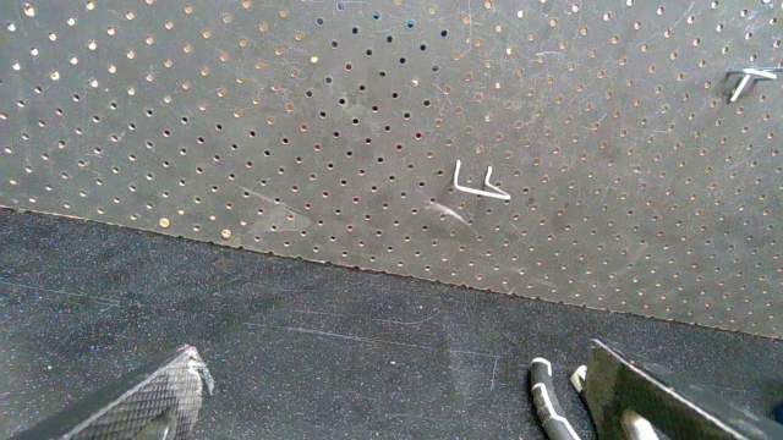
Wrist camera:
Operator check: the hook located at <502, 194> left or right of TCP?
right
Report the depth value at the hook located at <502, 194>. (Unit: cm) Leave out the unit.
34.5
